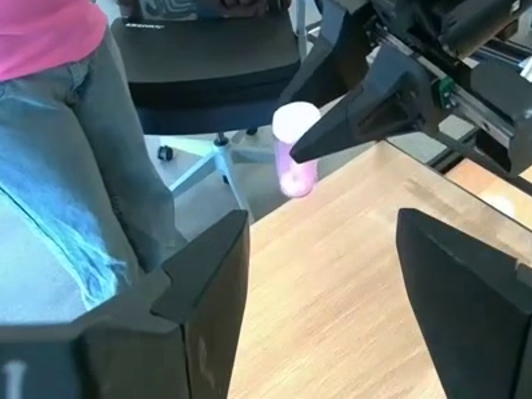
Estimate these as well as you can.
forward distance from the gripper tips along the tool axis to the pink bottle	13.4 cm.
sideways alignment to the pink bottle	0.7 cm left.
